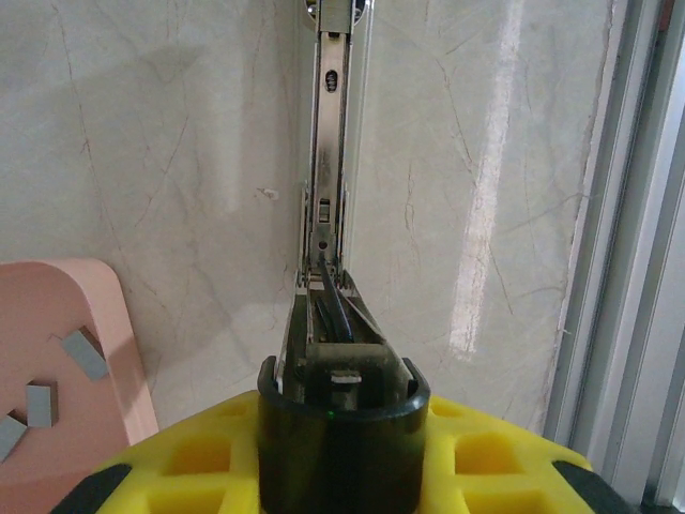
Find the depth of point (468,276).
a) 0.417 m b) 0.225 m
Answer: b) 0.225 m
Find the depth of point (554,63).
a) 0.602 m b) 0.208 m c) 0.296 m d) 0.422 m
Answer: b) 0.208 m
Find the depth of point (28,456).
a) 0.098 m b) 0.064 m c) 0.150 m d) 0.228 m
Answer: d) 0.228 m
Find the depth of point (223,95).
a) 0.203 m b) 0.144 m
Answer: a) 0.203 m
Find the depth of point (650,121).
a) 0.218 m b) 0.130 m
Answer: a) 0.218 m
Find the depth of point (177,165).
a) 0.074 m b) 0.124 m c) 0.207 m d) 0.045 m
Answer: c) 0.207 m
